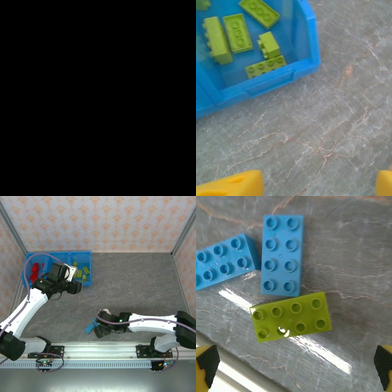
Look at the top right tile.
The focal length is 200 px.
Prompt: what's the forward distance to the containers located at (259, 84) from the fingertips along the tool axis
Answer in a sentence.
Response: Depth-wise, along the approach, the containers located at (259, 84) lies in front of the fingers by 17.9cm.

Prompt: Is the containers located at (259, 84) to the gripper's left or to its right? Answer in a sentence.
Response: In this image, the containers located at (259, 84) sits on the gripper's left.

